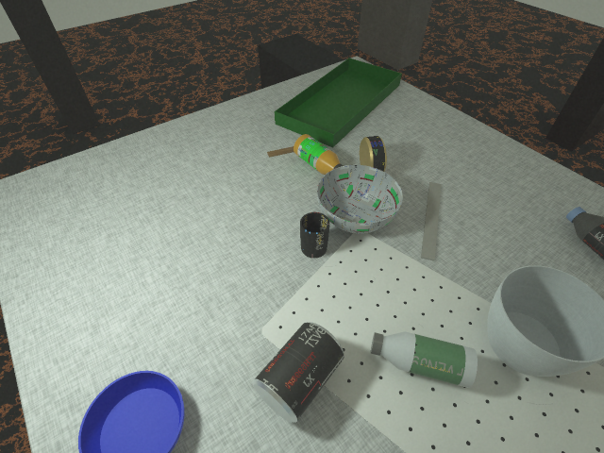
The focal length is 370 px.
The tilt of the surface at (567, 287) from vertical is 4 degrees.
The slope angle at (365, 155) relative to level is 89 degrees.
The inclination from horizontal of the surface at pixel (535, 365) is 81 degrees.
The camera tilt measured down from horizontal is 48 degrees.
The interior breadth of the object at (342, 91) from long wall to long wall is 17.0 cm.
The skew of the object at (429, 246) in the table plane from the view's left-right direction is 73 degrees.
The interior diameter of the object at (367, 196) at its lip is 15.7 cm.
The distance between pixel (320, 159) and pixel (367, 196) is 12.8 cm.
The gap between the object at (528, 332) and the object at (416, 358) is 3.5 cm.
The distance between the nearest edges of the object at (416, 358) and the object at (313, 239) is 17.5 cm.
